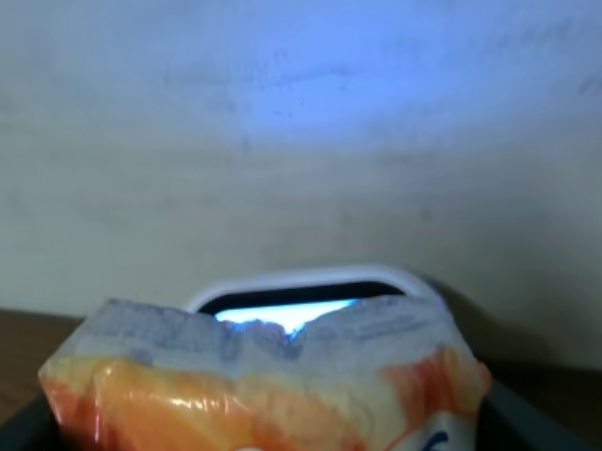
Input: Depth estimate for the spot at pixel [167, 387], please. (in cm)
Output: 6.3 centimetres
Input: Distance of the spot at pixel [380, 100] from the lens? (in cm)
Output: 15.0 centimetres
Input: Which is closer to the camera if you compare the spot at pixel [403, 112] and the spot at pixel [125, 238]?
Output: the spot at pixel [403, 112]
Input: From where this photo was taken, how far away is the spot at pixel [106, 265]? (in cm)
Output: 24.0 centimetres
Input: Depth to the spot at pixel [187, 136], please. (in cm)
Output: 17.5 centimetres
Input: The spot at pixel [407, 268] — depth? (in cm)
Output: 19.4 centimetres
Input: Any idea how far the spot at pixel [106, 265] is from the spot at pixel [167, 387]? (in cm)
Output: 19.5 centimetres
